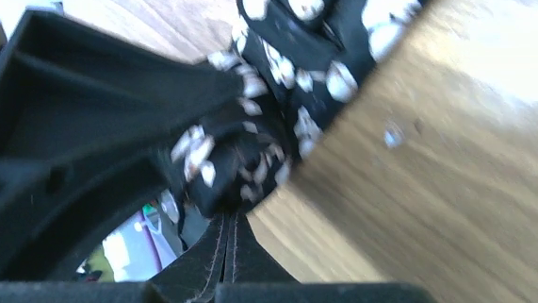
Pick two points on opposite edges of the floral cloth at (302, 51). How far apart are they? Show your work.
Real span ≈ 5.3 cm
Edge pixels: (237, 2), (356, 93)
Span in pixels = √((356 - 237)² + (93 - 2)²) = 150 px
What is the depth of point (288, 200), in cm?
17.4
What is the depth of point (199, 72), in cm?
14.2
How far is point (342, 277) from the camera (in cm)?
15.8
